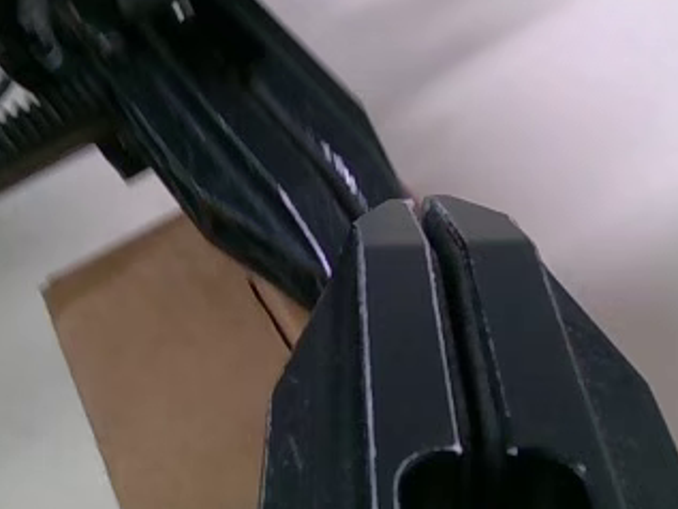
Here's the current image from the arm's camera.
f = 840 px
distance camera the spot at pixel 522,375 Answer: 6.6 centimetres
distance camera the spot at pixel 495,43 Answer: 26.7 centimetres
distance camera the spot at pixel 424,371 Answer: 6.7 centimetres
distance camera the spot at pixel 274,445 Answer: 6.6 centimetres
distance camera the spot at pixel 452,400 Answer: 6.5 centimetres
distance camera the spot at pixel 381,405 Answer: 6.4 centimetres
What is the distance between the camera and the spot at pixel 285,473? Answer: 6.4 centimetres
The spot at pixel 452,400 is how far from the spot at pixel 495,43? Answer: 22.1 centimetres
